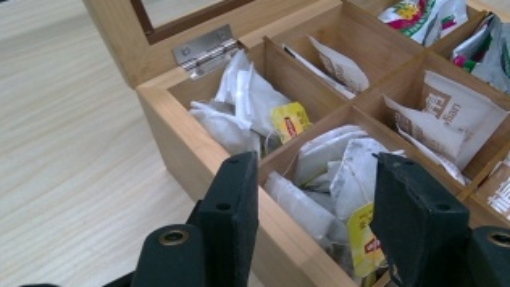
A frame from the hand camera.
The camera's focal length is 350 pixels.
Prompt: If a laser dot intended for the yellow tag at pixel (365,247) fell on the metal hinge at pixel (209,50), would the dot be off to the right or left of where it should be?
Response: left

Prompt: Which image direction, right or left, takes a centred tool away from the yellow tag at pixel (365,247)?
Response: left

Prompt: Ranking the objects by how close they appear to the image's bottom edge, closest first, does the yellow tag at pixel (365,247) rank above the metal hinge?
Response: yes

